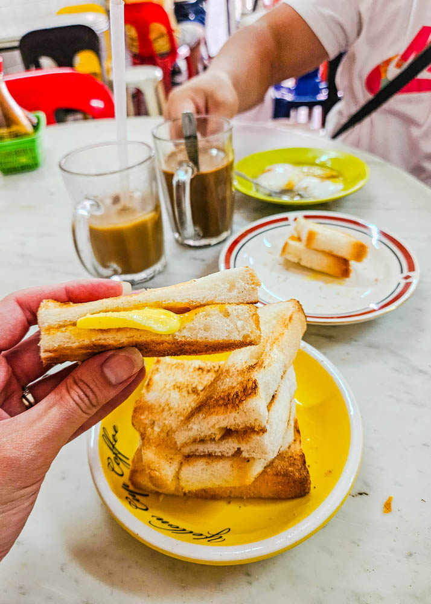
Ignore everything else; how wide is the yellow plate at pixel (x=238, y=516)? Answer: Just about 13.6 centimetres.
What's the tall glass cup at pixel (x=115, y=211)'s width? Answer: About 7.0 centimetres.
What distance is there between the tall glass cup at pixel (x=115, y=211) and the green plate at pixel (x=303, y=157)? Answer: Around 25.5 centimetres, point to point.
